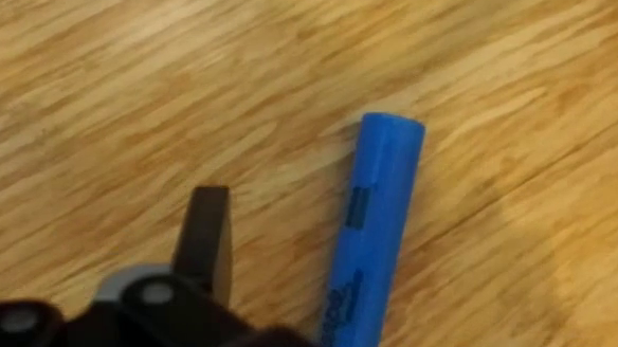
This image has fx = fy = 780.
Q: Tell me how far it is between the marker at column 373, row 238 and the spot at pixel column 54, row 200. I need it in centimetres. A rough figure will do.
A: About 9 centimetres, straight-line.
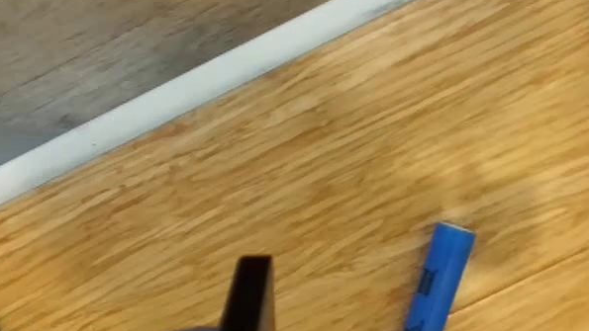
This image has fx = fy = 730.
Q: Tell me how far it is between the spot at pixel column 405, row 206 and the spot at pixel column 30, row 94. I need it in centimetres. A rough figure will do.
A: About 95 centimetres, straight-line.
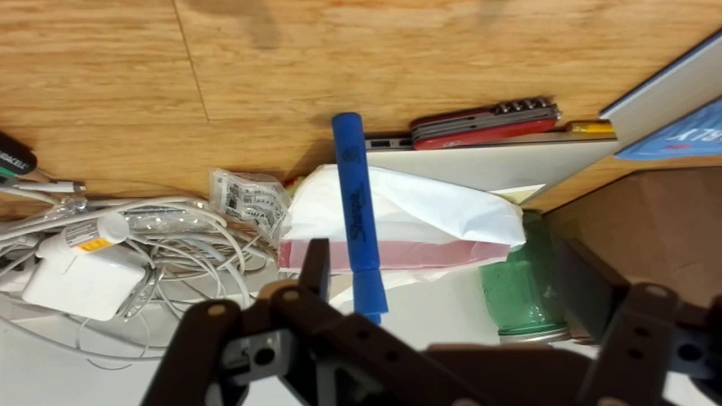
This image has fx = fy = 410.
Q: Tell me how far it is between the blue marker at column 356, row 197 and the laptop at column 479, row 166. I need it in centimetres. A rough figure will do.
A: About 13 centimetres, straight-line.
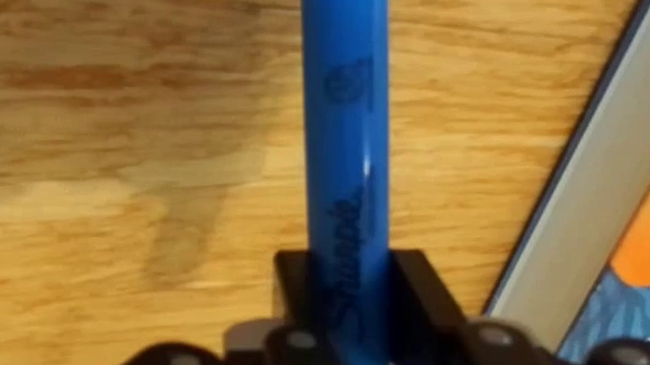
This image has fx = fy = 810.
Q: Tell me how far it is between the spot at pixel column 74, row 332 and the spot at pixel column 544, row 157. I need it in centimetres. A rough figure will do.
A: About 16 centimetres, straight-line.
